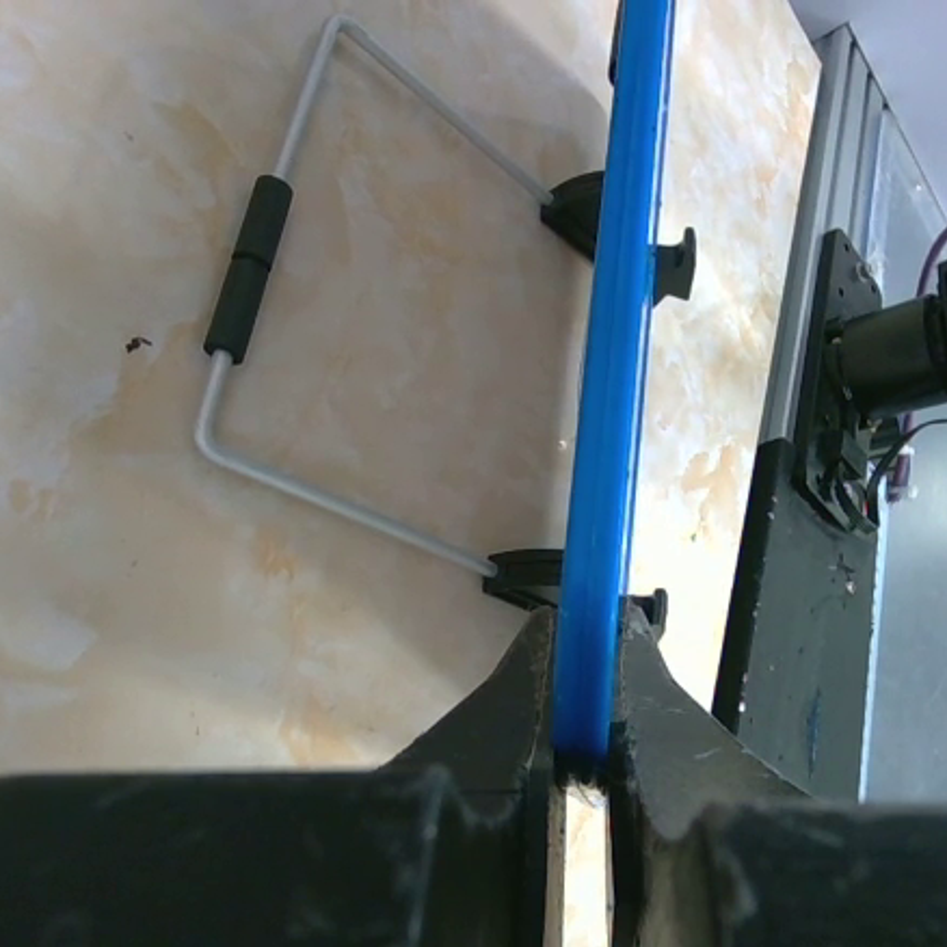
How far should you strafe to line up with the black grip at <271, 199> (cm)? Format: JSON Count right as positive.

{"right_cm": -8}

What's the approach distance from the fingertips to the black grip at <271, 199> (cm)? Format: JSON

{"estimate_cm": 12}

